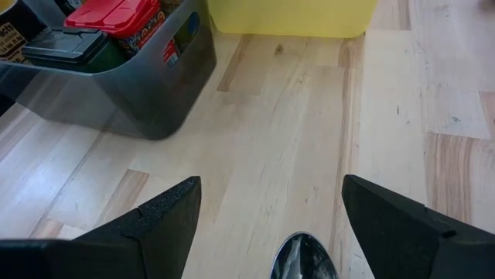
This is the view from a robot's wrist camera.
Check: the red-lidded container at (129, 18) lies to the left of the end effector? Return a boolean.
True
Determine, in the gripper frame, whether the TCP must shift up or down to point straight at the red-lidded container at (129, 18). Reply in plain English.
In the gripper's own frame, the vertical direction toward the red-lidded container at (129, 18) is up.
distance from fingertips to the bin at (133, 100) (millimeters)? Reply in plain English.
The distance from the fingertips to the bin at (133, 100) is 126 mm.
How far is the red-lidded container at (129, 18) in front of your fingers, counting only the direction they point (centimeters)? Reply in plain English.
Measured along the approach axis, the fingertips are short of the red-lidded container at (129, 18) by 9.3 cm.
